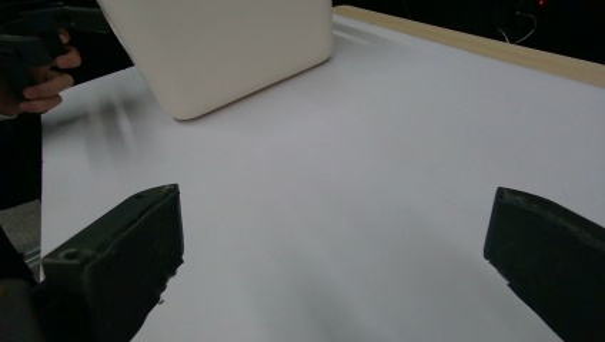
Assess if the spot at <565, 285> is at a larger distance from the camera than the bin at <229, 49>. No.
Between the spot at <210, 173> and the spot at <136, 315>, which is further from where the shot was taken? The spot at <210, 173>.
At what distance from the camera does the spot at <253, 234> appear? Around 0.234m.
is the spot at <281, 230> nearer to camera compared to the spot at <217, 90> Yes.
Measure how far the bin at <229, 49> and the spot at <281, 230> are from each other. Around 0.218m.
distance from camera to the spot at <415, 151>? Around 0.268m.
